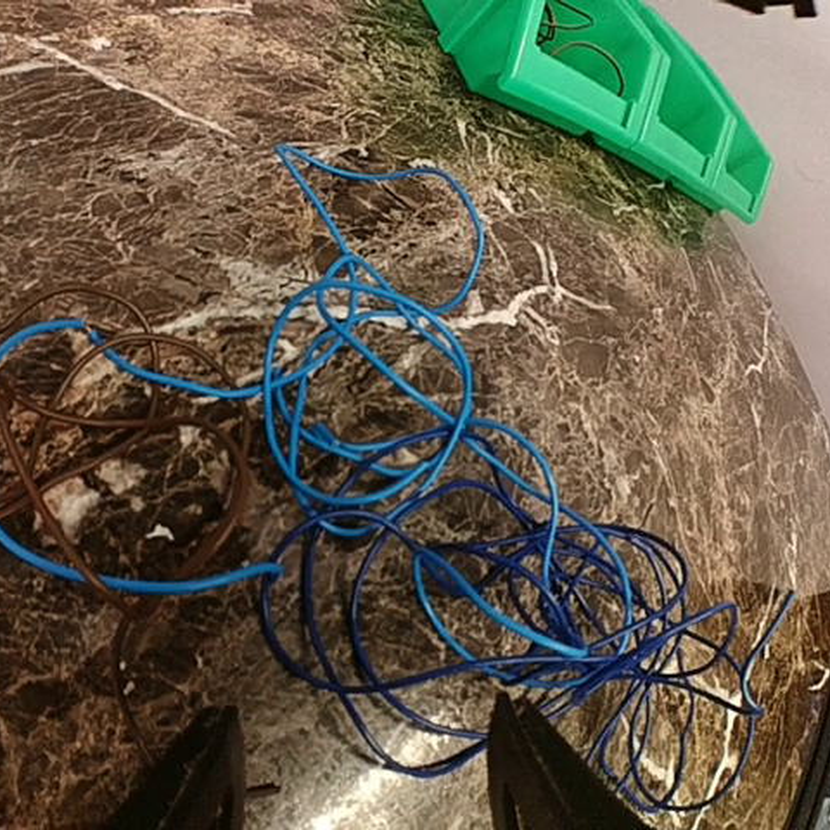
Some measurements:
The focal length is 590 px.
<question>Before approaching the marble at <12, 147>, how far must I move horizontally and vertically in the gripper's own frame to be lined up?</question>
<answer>Left: 10.0 centimeters, up: 10.1 centimeters.</answer>
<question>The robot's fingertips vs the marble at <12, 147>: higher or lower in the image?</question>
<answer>Lower.</answer>
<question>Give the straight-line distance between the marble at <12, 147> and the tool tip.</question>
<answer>17.0 centimeters.</answer>
